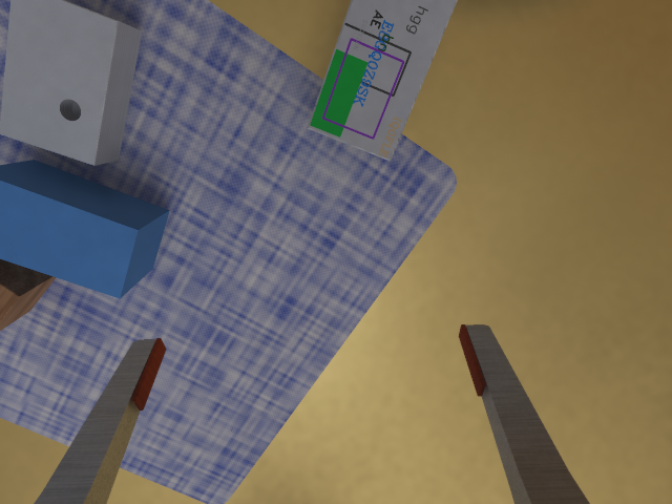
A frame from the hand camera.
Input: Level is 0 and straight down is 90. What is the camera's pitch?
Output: 71°
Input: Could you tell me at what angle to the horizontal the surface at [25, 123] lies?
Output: 0°
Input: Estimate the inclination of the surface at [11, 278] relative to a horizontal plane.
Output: 90°
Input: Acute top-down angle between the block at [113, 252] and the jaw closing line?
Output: 25°
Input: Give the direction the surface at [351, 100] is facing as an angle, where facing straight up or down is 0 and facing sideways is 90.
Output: 0°
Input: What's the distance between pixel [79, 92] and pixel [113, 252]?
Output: 3 inches
